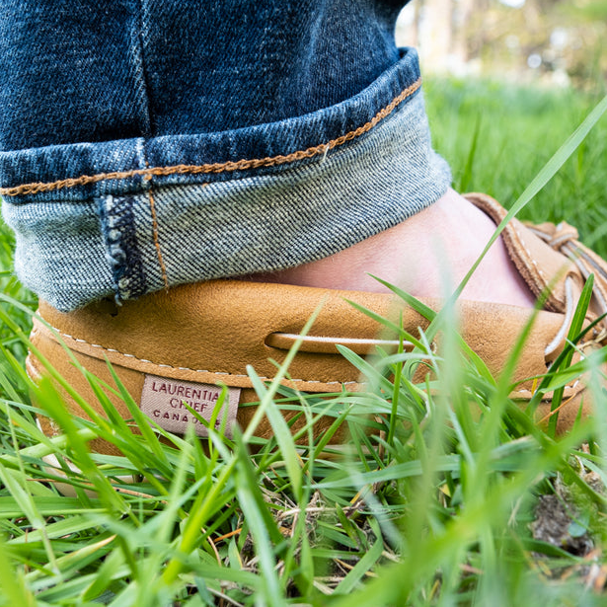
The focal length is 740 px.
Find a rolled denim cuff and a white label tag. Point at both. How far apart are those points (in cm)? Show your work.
Rolled denim cuff: pixel (217, 195), depth ≈ 25.6 cm
White label tag: pixel (184, 398), depth ≈ 27.6 cm
Gap across the image ≈ 7.5 cm
Depth gap = 27.6 − 25.6 = 2.0 cm
Straight-line distance = √(gap across the image² + depth gap²) = √(7.5² + 2.0²) = 7.8 cm
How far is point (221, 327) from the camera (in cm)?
27.1
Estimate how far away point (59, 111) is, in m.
0.254
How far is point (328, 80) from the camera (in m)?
0.275
